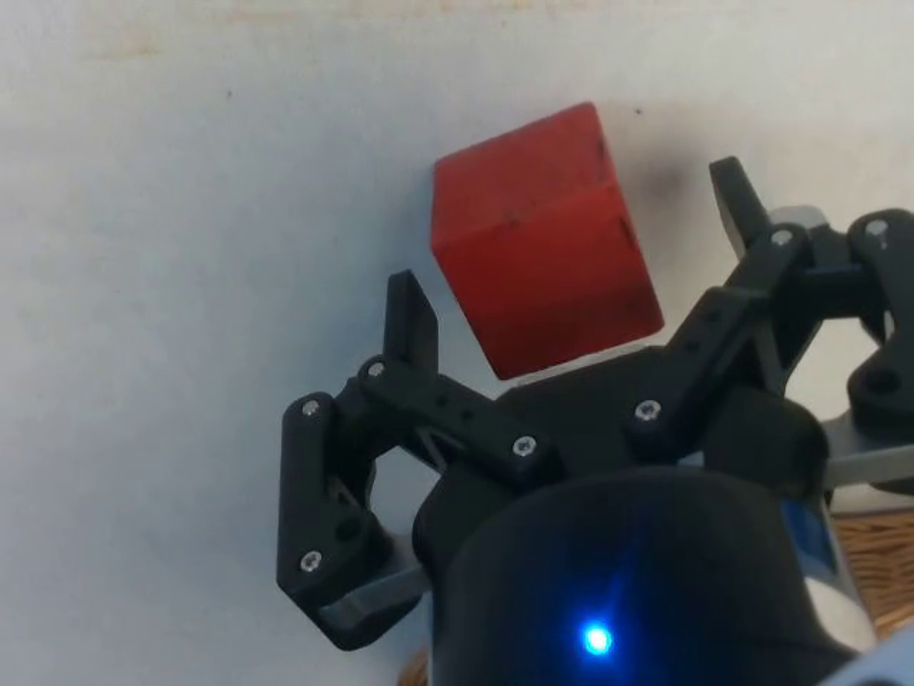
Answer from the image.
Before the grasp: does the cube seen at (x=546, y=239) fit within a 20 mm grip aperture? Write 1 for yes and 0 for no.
0
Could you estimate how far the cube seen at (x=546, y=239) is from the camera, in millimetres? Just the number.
212
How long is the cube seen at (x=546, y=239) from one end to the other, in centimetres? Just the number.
6.7
